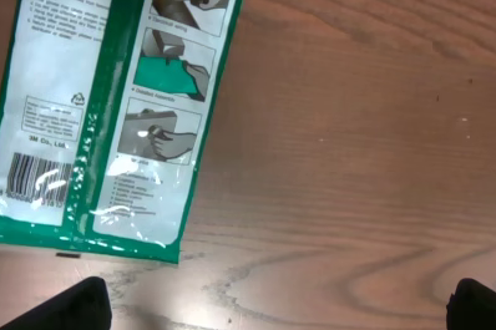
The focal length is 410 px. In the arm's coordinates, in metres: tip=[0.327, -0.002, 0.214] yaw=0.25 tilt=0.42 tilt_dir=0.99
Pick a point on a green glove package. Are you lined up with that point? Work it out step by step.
Green glove package: pixel (125, 28)
Spot straight below the gripper: (183, 154)
Error right in the picture ~ -0.035 m
Error up in the picture ~ 0.085 m
Picture right, in the arm's axes = (cos(yaw), sin(yaw)) = (cos(0.25), sin(0.25)) = (0.969, 0.247)
Picture up, in the arm's axes = (-sin(yaw), cos(yaw)) = (-0.247, 0.969)
Move = error right * picture right + error up * picture up = -0.035 * (0.969, 0.247) + 0.085 * (-0.247, 0.969) = (-0.055, 0.074) m
Goal = tip + move = (0.327, -0.002) + (-0.055, 0.074) = (0.272, 0.072) m
Distance to move = sqrt((-0.055)**2 + 0.074**2) = 0.092 m
Lined up (within 0.02 m)? 0.092 >= 0.02, so no
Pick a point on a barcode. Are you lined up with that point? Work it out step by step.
Barcode: pixel (39, 176)
Spot straight below the gripper: (183, 154)
Error right in the picture ~ -0.094 m
Error up in the picture ~ -0.011 m
Picture right, in the arm's axes = (cos(yaw), sin(yaw)) = (cos(0.25), sin(0.25)) = (0.969, 0.247)
Picture up, in the arm's axes = (-sin(yaw), cos(yaw)) = (-0.247, 0.969)
Move = error right * picture right + error up * picture up = -0.094 * (0.969, 0.247) + (-0.011) * (-0.247, 0.969) = (-0.088, -0.034) m
Goal = tip + move = (0.327, -0.002) + (-0.088, -0.034) = (0.239, -0.036) m
Distance to move = sqrt((-0.088)**2 + (-0.034)**2) = 0.094 m
Lined up (within 0.02 m)? 0.094 >= 0.02, so no
